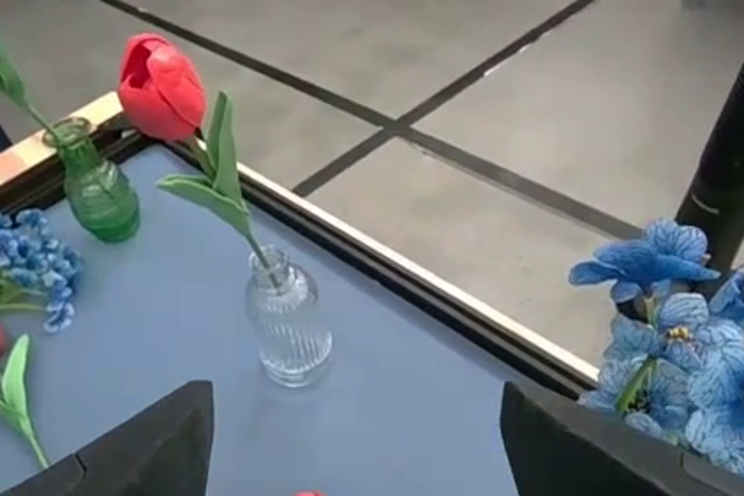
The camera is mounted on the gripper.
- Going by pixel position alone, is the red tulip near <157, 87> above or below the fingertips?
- above
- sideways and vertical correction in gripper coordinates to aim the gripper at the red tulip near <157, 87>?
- left by 0.074 m, then up by 0.059 m
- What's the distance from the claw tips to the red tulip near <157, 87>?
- 0.176 m
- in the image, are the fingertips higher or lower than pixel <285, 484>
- higher
